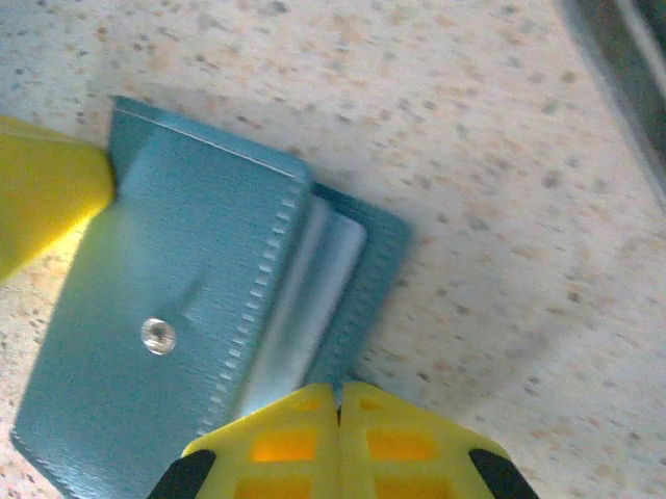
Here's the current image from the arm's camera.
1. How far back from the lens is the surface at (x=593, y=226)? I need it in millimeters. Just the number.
91
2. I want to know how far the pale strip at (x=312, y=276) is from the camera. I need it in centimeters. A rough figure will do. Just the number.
10
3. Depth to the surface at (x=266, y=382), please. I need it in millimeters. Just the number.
99
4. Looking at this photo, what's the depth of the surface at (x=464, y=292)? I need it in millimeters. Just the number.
100
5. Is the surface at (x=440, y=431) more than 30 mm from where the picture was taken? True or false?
true
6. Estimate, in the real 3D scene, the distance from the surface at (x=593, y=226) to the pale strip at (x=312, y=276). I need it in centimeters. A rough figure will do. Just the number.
6
